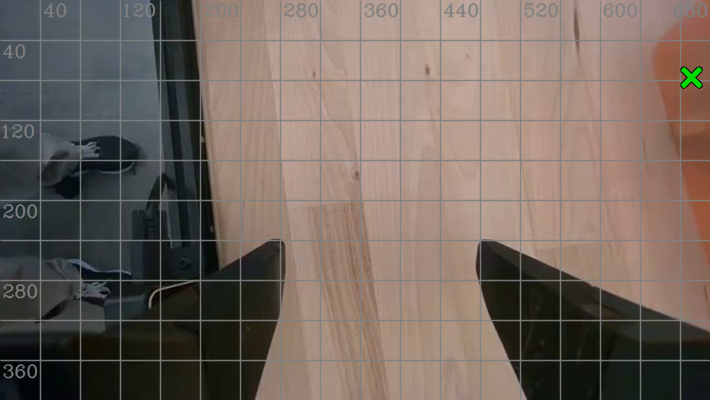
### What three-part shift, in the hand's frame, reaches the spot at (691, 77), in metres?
right by 0.148, then up by 0.051, then forward by 0.083

